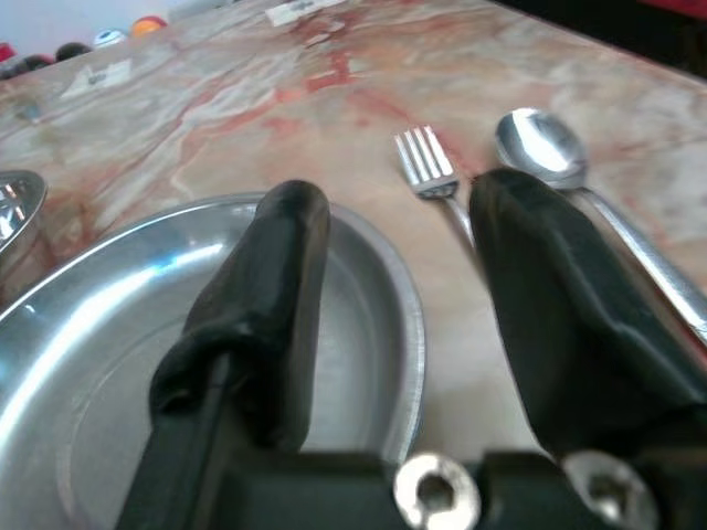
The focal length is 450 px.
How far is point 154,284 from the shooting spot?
0.218 metres

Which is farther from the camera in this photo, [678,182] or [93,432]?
[678,182]

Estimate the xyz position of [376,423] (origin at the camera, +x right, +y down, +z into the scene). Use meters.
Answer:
(0.007, 0.052, 0.136)

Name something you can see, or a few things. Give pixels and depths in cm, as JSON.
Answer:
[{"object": "fork", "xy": [425, 166], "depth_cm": 24.4}]

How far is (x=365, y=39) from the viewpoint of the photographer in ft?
1.466

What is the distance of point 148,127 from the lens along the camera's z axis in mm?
411

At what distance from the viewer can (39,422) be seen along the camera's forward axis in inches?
6.93

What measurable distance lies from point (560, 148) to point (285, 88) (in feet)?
0.849

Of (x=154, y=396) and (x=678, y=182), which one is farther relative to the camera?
(x=678, y=182)

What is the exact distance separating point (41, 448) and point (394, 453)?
0.137 meters

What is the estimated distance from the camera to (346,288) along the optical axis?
17.7 cm

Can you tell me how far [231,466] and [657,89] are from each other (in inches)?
11.83

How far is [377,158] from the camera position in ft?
0.884

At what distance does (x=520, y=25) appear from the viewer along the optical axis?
37.9 cm

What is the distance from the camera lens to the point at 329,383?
0.156 metres

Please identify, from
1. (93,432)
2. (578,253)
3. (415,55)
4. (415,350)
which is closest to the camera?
(578,253)

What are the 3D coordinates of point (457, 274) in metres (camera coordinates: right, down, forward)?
(0.042, 0.008, 0.183)

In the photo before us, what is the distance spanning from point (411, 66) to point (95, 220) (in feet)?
0.876
